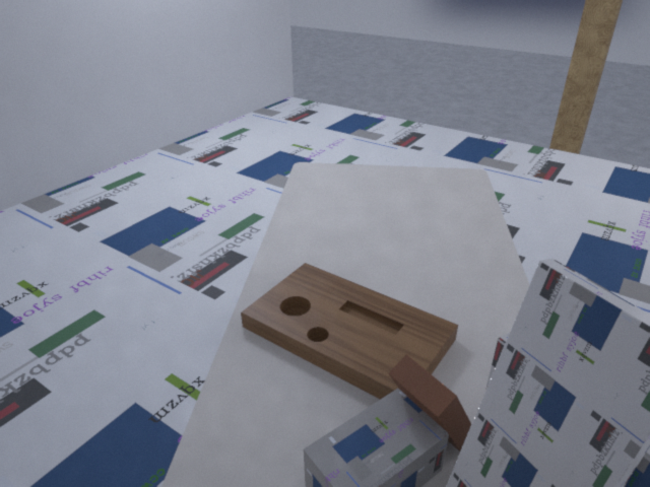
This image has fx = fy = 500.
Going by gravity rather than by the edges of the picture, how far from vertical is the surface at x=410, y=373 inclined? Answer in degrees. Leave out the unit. 62
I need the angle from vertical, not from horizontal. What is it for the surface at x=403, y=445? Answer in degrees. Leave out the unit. 90
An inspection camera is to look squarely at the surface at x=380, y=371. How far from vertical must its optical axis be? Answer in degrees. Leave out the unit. 0
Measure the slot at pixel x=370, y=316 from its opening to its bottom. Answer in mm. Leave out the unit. 7
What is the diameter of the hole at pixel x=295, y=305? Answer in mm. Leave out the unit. 32
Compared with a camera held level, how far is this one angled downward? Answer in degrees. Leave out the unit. 33
